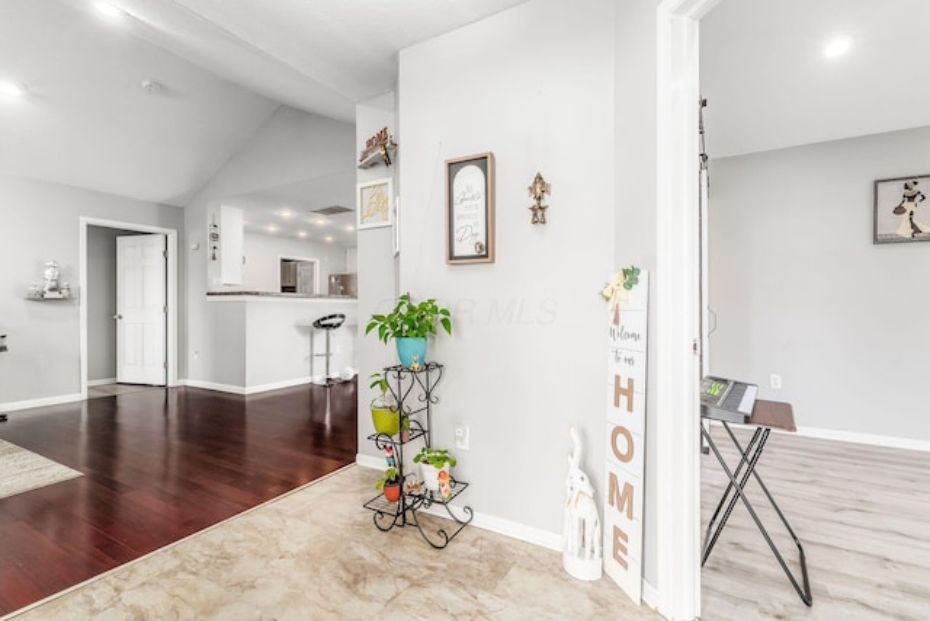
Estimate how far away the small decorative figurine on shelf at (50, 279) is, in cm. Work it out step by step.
Opposite edges: (51, 260), (51, 292)
True size ≈ 36.2 cm
Apparent size = 292 - 260 = 32 px
Focal length ≈ 400 px
Distance = focal length · true size / apparent size = 400 · 36.2 / 32 = 452.5 cm
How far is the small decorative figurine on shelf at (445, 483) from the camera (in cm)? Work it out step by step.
Opposite edges: (443, 468), (445, 502)
True size ≈ 17.0 cm
Apparent size = √((445 - 443)² + (502 - 468)²) = 34 px
Distance = focal length · true size / apparent size = 400 · 17.0 / 34 = 200.0 cm
